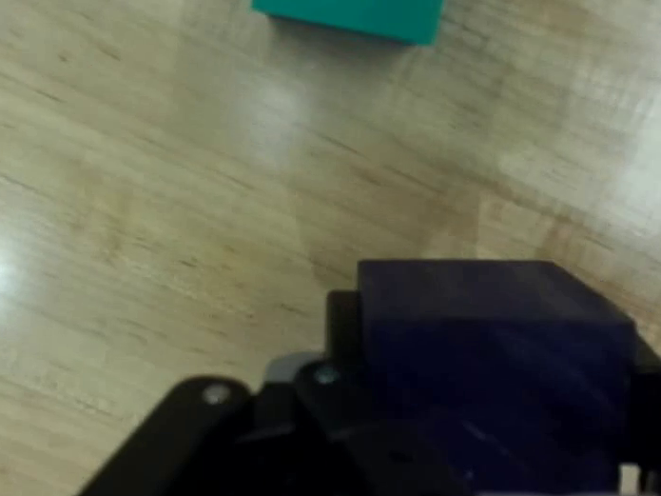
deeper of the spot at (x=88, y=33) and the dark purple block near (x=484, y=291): spot at (x=88, y=33)
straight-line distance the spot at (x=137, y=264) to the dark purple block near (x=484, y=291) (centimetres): 12
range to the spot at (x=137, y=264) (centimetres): 23
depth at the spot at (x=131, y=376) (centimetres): 24
